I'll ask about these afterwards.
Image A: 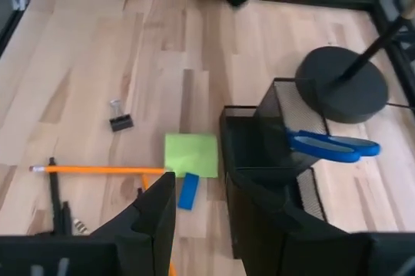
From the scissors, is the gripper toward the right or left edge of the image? left
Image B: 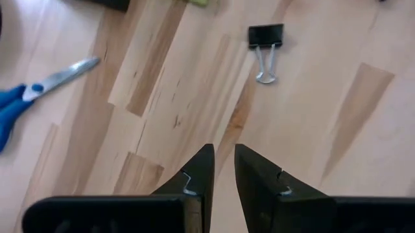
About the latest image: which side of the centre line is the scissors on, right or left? left
